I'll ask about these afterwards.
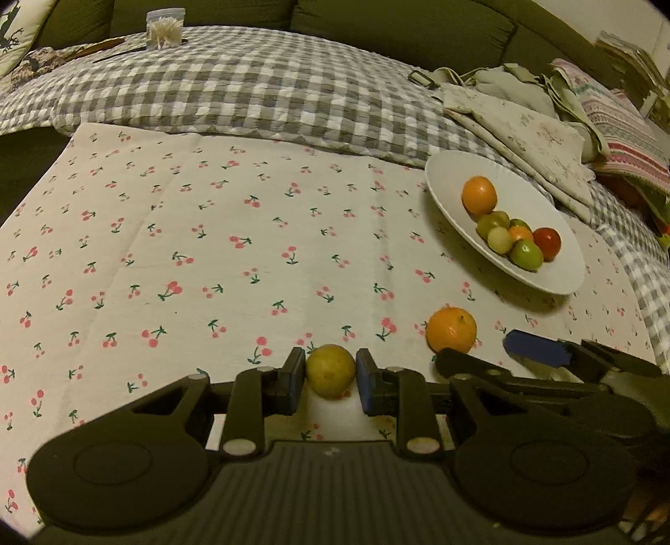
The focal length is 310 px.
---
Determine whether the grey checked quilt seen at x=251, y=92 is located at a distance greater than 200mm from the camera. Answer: Yes
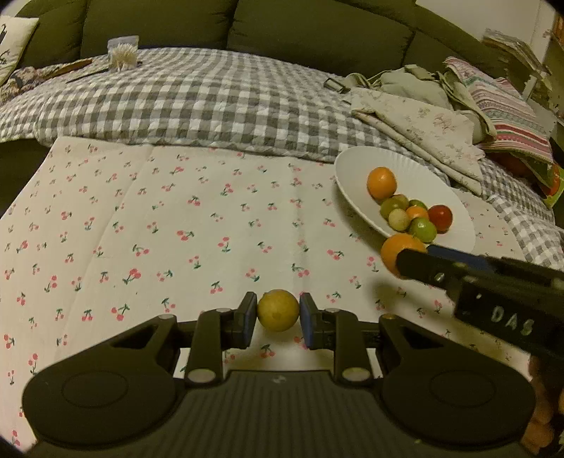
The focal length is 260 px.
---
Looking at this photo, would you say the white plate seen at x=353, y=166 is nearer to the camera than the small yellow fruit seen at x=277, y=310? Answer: No
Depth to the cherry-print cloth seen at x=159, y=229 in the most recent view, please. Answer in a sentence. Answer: The cherry-print cloth seen at x=159, y=229 in the most recent view is at a depth of 242mm.
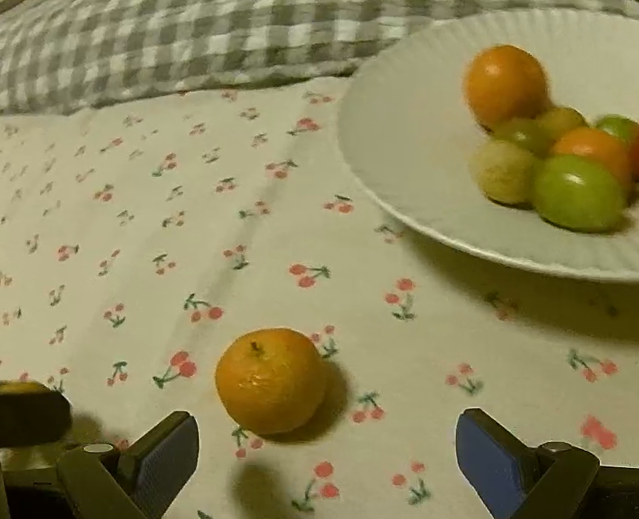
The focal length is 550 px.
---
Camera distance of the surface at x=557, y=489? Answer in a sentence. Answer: The camera sees the surface at x=557, y=489 at a depth of 75mm.
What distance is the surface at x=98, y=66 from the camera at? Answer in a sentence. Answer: The surface at x=98, y=66 sits 402mm from the camera.
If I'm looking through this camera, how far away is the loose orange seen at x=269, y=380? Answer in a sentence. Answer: The loose orange seen at x=269, y=380 is at a depth of 169mm.
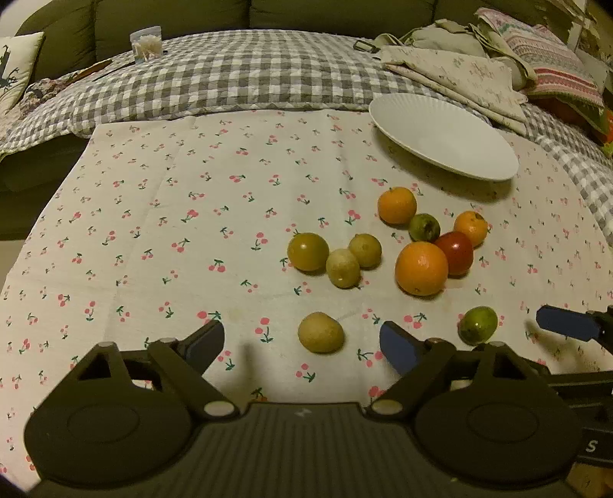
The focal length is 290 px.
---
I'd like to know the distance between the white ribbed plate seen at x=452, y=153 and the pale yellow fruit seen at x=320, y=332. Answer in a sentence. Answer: The white ribbed plate seen at x=452, y=153 and the pale yellow fruit seen at x=320, y=332 are 321mm apart.
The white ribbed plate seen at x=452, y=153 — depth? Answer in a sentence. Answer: The estimated depth of the white ribbed plate seen at x=452, y=153 from the camera is 336mm.
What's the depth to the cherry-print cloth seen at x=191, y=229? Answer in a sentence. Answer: Looking through the camera, the cherry-print cloth seen at x=191, y=229 is about 244mm away.
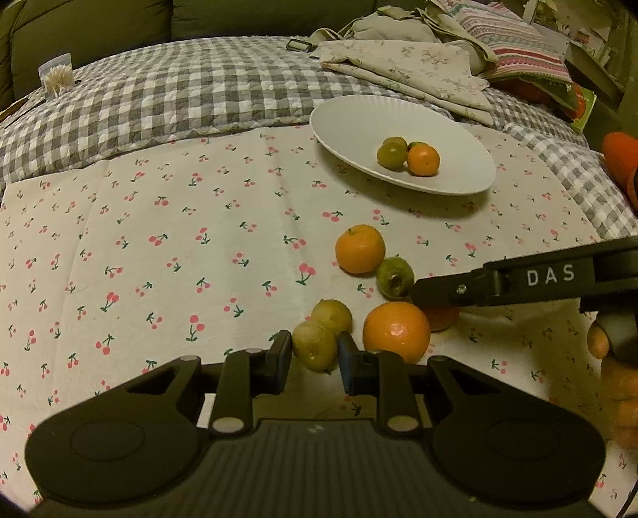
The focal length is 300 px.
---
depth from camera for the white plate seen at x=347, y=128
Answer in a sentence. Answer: Looking through the camera, the white plate seen at x=347, y=128 is about 315mm away.
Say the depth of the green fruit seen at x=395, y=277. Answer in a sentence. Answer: From the lens, the green fruit seen at x=395, y=277 is about 192mm away.
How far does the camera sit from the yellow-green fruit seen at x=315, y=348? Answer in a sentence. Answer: The scene depth at the yellow-green fruit seen at x=315, y=348 is 148mm.
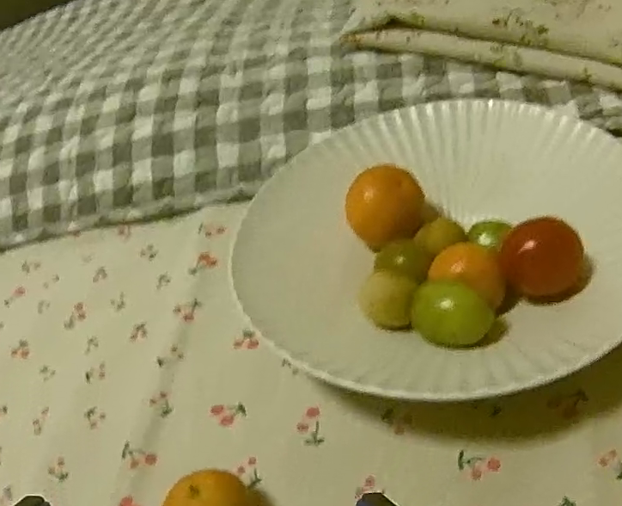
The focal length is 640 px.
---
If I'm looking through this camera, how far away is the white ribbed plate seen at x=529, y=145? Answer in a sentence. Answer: The distance from the camera to the white ribbed plate seen at x=529, y=145 comes out to 339mm.
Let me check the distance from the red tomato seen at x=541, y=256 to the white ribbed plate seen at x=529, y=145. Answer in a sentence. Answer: Measured in 3D, the distance from the red tomato seen at x=541, y=256 to the white ribbed plate seen at x=529, y=145 is 102mm.
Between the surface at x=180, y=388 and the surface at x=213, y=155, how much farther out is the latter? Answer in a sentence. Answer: The additional distance from the camera to the surface at x=213, y=155, beyond the surface at x=180, y=388, is 107mm.
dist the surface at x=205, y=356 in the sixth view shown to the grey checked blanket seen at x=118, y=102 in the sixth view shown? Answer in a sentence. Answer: distance from the surface at x=205, y=356 in the sixth view shown to the grey checked blanket seen at x=118, y=102 in the sixth view shown is roughly 228mm
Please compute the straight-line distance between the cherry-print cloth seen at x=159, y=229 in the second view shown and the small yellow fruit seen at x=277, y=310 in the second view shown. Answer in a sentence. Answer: The straight-line distance between the cherry-print cloth seen at x=159, y=229 in the second view shown and the small yellow fruit seen at x=277, y=310 in the second view shown is 164mm.
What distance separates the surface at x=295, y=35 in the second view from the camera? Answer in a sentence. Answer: The surface at x=295, y=35 in the second view lies at roughly 623mm from the camera.
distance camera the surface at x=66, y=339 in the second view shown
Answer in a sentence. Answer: In camera coordinates, the surface at x=66, y=339 in the second view shown has a depth of 147mm.
